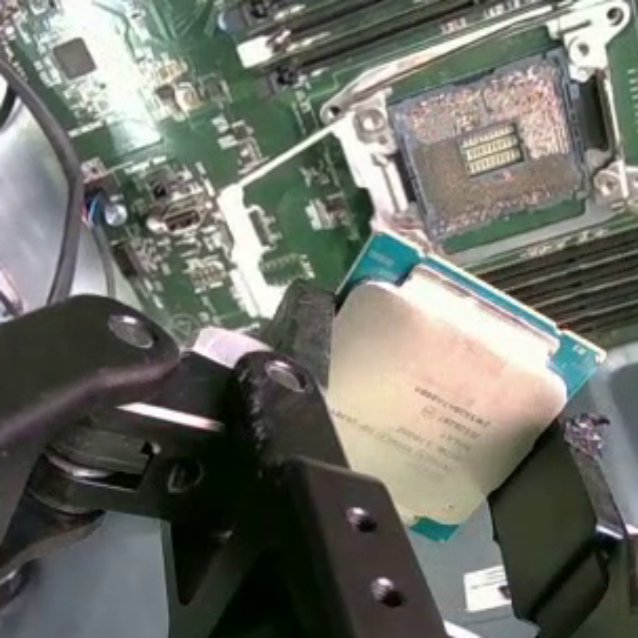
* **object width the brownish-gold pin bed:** 0.06 m
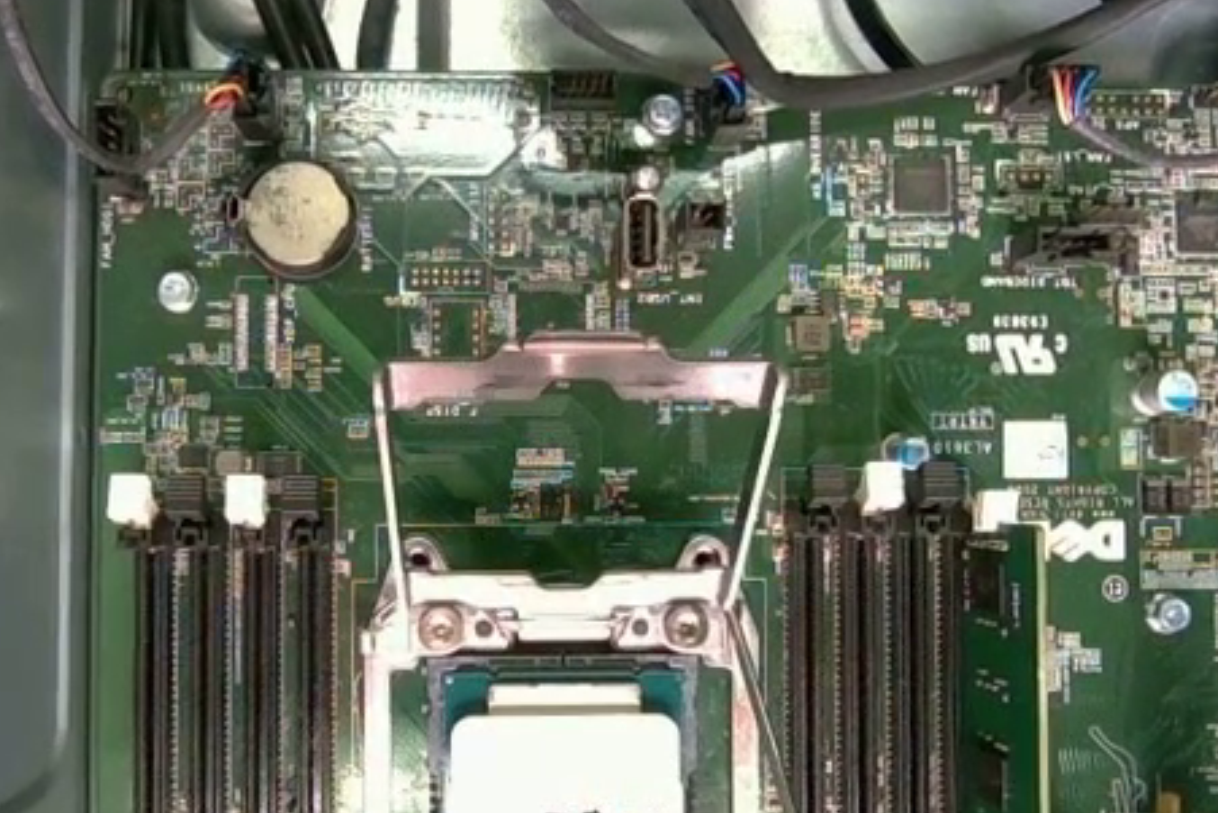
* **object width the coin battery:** 0.02 m
